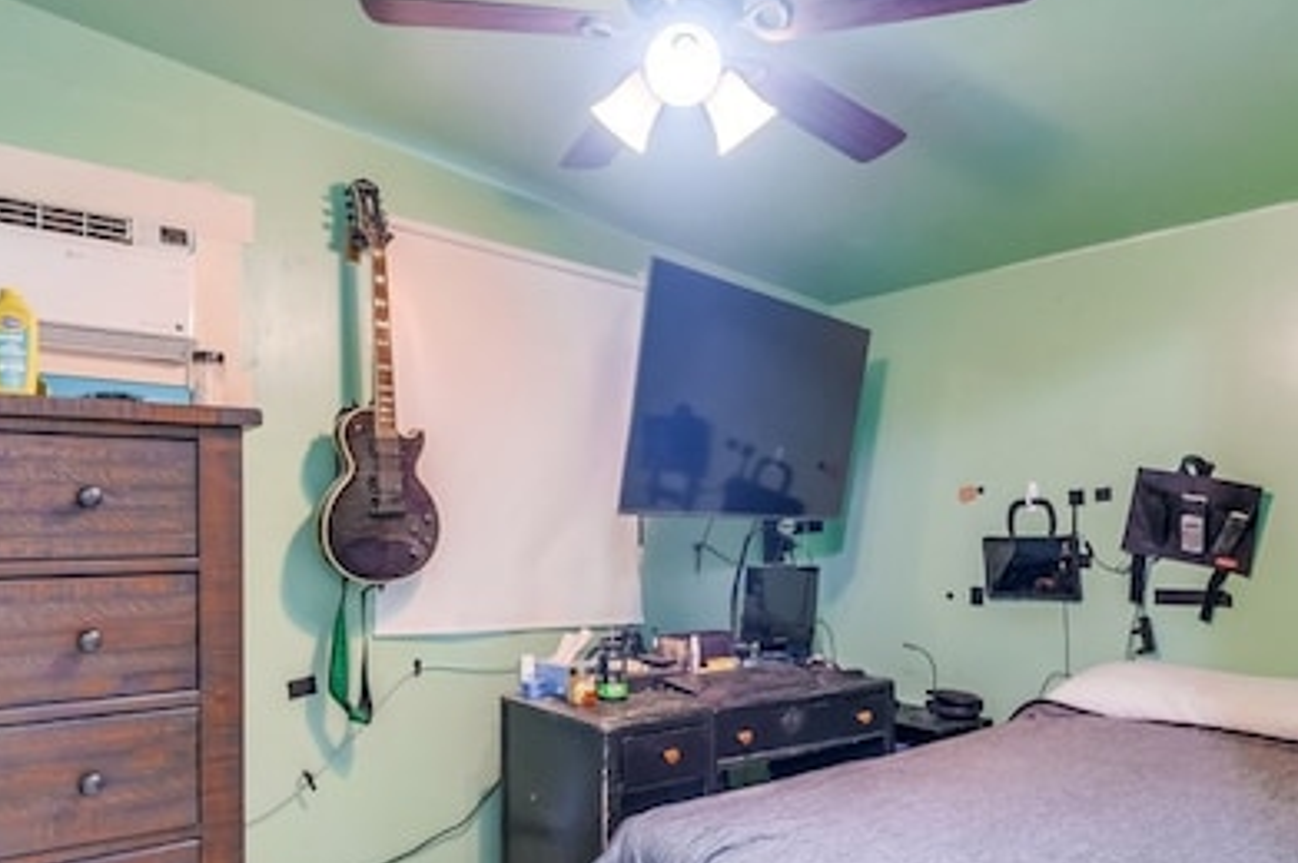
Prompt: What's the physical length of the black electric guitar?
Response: Roughly 87 cm.

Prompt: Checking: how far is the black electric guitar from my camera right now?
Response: Roughly 224 cm from the viewpoint.

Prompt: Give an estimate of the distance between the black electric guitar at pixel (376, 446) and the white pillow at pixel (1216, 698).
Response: I'd say 189 cm.

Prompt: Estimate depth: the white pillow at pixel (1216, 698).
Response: I'd estimate 222 cm.

